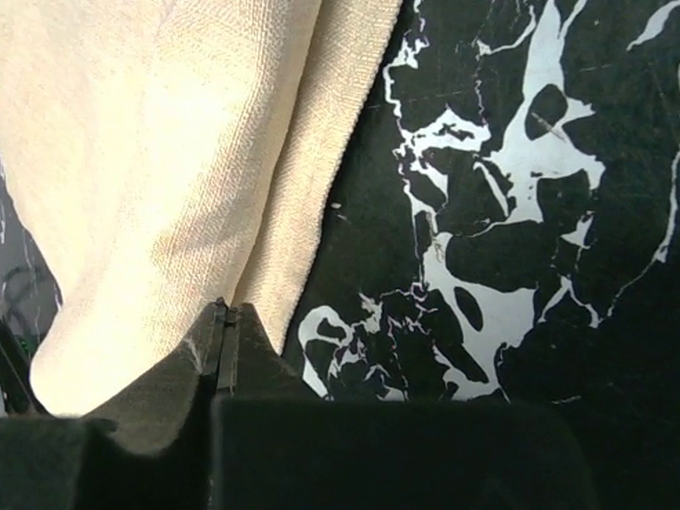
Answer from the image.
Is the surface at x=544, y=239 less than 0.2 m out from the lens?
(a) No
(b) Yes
(b) Yes
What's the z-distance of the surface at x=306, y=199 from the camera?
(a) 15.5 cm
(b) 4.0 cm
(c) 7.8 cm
(a) 15.5 cm
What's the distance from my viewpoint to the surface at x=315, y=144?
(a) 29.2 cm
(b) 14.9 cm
(b) 14.9 cm
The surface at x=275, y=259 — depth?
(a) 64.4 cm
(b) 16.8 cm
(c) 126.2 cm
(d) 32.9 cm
(b) 16.8 cm
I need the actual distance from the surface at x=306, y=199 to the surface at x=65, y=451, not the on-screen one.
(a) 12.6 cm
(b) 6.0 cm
(a) 12.6 cm
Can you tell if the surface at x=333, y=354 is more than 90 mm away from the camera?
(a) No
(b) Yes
(b) Yes
